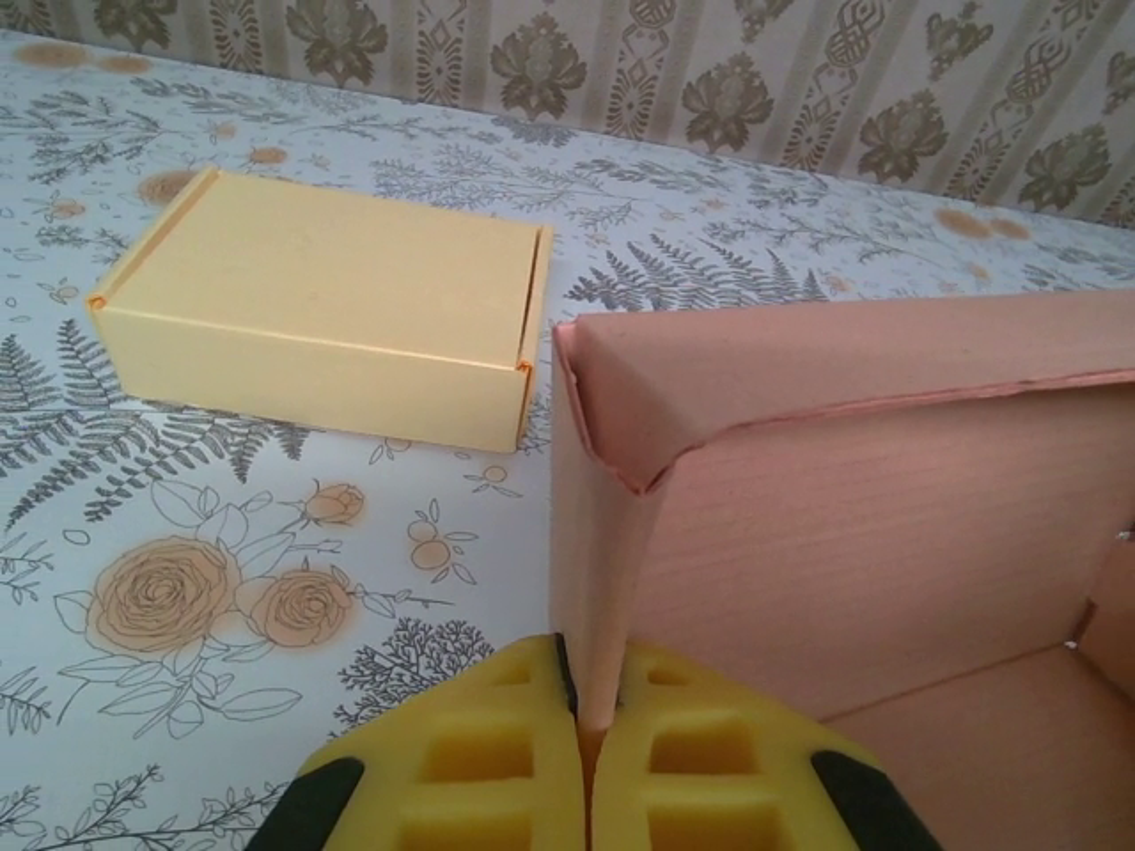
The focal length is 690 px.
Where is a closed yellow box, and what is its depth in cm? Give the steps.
Pixel: (337, 302)
Edges: (110, 272), (538, 345)
Size in pixels = sqrt((538 - 110)^2 + (345 - 272)^2) = 434 px
Physical size ≈ 15.1 cm
Distance = focal length * physical size / size in pixels = 690 * 15.1 / 434 = 24.0 cm
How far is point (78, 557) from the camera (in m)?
0.21
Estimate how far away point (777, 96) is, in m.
0.51
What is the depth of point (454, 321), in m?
0.25
